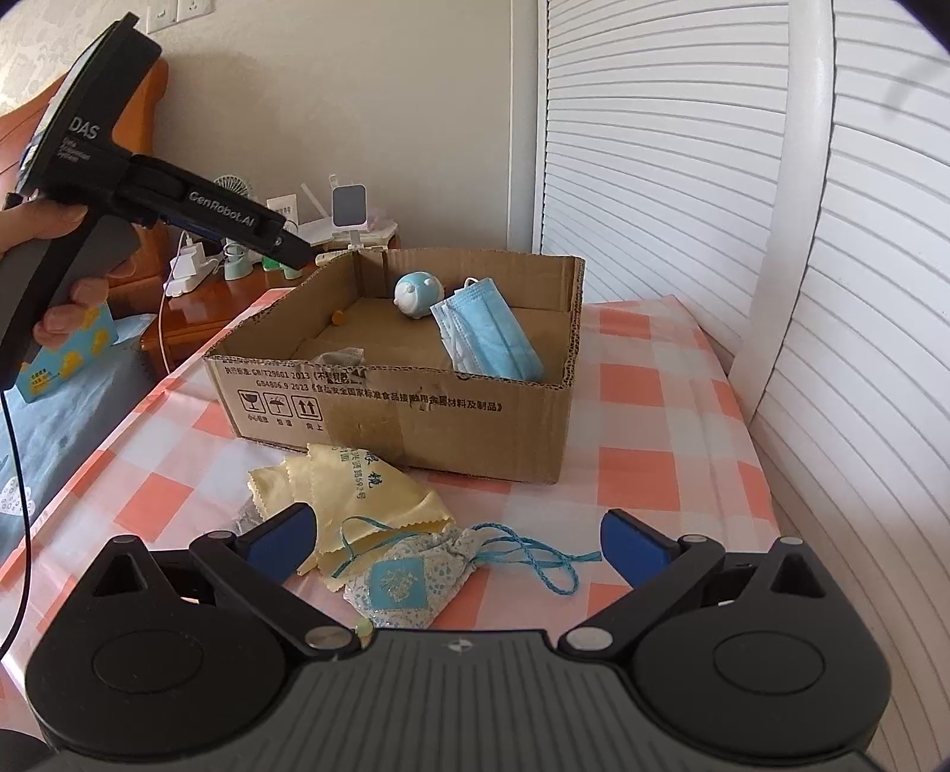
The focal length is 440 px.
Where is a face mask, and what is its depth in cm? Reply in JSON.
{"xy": [483, 339], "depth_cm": 30.8}
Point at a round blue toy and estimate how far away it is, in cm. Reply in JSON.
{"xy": [420, 290], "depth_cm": 40.9}
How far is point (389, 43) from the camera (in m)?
0.70
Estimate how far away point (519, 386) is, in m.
0.23
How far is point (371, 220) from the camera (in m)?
0.84
